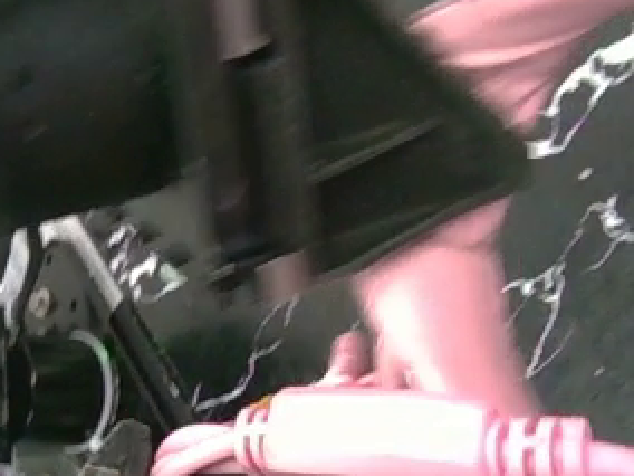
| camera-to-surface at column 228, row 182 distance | 0.18 meters. |
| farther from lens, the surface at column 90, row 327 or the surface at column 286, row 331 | The surface at column 90, row 327. |
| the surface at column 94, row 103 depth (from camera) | 0.17 meters. |
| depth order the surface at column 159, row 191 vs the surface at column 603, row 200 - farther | The surface at column 603, row 200. |
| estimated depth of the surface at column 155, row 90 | 0.18 meters. |
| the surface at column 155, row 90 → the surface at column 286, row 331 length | 0.28 meters. |
